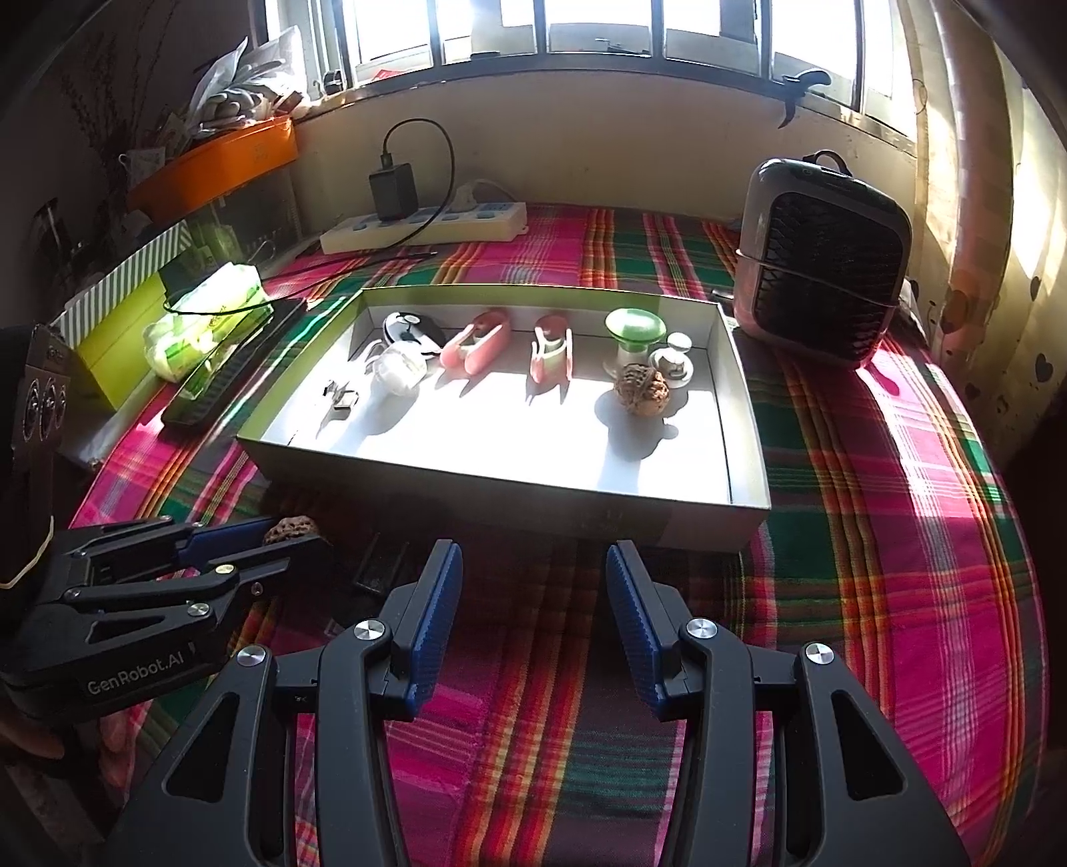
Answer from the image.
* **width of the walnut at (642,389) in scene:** 3 cm.
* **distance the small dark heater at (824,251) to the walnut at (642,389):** 15 cm.
